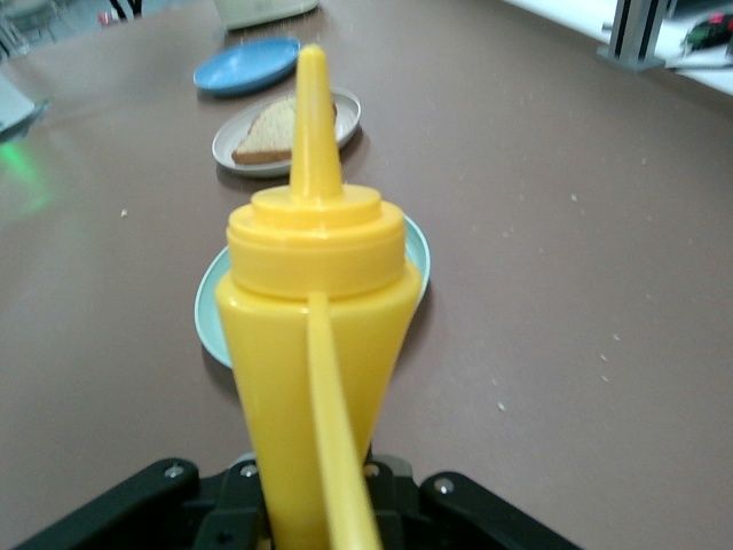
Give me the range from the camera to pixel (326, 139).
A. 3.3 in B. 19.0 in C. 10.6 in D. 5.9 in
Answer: A
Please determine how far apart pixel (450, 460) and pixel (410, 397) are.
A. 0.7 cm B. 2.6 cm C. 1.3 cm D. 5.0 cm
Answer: D
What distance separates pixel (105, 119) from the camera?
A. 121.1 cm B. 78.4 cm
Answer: B
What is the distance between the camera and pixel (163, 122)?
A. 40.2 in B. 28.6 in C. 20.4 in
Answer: B
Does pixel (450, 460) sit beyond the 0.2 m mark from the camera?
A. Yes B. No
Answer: A
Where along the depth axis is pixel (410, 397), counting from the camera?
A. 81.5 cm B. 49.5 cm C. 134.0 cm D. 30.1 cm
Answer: D
